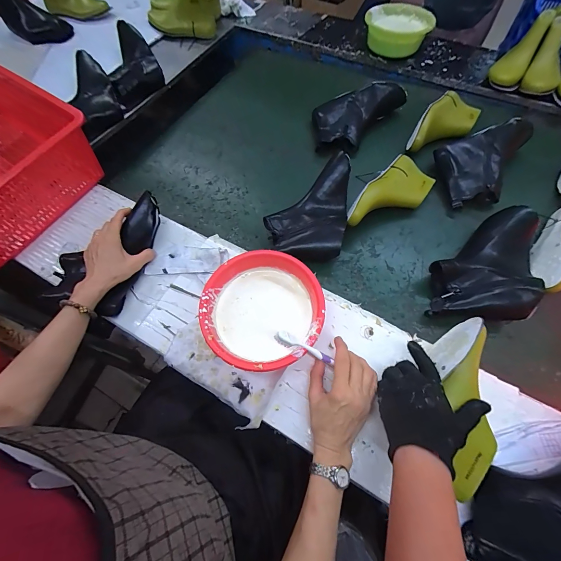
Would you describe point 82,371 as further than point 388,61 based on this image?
Yes

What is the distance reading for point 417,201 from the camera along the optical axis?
603 millimetres

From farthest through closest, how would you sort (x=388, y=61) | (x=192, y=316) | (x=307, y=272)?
(x=388, y=61)
(x=192, y=316)
(x=307, y=272)

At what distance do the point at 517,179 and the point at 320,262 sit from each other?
53.1 cm

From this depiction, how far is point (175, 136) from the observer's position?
30.32 inches

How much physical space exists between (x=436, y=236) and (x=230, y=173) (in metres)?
0.499

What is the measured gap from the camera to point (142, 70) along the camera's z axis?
0.782 meters

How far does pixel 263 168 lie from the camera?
0.696 meters

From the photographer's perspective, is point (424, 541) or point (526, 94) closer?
point (424, 541)

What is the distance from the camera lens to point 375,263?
1.905ft

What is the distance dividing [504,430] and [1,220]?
91.4 cm

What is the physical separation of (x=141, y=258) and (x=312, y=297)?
32.7cm

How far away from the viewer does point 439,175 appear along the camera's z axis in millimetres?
641

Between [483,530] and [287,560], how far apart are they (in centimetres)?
23.9

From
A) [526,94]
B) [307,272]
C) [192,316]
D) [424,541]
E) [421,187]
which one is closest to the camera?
[424,541]

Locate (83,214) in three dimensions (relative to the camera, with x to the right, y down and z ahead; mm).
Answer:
(-438, -146, 627)

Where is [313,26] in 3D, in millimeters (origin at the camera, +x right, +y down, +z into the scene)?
(111, -846, 940)

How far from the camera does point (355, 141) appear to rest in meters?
0.716

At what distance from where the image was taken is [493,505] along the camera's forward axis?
0.352 meters

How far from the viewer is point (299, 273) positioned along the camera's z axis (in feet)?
1.525

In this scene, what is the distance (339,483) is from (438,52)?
3.777ft

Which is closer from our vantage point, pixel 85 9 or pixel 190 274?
pixel 190 274

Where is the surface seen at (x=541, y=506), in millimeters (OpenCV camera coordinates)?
(306, 266, 331)
